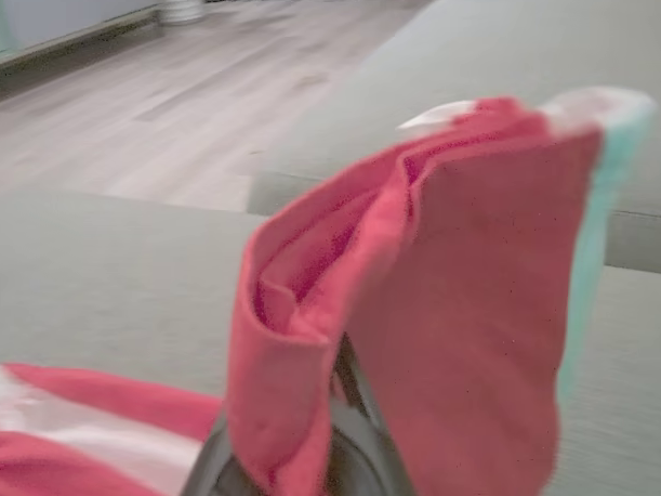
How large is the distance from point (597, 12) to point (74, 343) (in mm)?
995

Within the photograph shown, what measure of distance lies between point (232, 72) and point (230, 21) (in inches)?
48.12

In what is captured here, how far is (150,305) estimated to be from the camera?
0.997 ft

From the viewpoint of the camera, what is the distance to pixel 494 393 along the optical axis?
0.121 meters

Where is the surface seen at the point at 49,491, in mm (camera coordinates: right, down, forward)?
(-79, 68, 139)

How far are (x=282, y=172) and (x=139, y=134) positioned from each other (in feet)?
4.223

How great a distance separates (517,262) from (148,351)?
21.1cm

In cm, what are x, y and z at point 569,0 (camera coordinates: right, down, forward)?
(43.7, -45.2, 104.5)

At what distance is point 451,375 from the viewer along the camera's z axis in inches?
4.48

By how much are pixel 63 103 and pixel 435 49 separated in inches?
69.04

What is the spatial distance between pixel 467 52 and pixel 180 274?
0.606 m

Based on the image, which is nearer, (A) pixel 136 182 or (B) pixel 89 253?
(B) pixel 89 253

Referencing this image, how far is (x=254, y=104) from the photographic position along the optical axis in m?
1.868

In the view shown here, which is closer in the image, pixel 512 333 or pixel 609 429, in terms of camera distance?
pixel 512 333

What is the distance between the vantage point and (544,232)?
0.369 ft

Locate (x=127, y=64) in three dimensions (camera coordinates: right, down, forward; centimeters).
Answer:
(-96.1, -86.4, 252.9)

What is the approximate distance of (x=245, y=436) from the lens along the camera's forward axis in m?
0.070

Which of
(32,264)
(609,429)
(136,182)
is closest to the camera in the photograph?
(609,429)

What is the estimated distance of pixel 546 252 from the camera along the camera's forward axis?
0.114m

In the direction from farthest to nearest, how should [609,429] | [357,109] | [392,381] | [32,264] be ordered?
[357,109] → [32,264] → [609,429] → [392,381]

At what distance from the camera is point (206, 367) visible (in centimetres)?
25.5

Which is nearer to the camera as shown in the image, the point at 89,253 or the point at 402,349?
the point at 402,349

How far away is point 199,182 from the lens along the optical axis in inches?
53.78
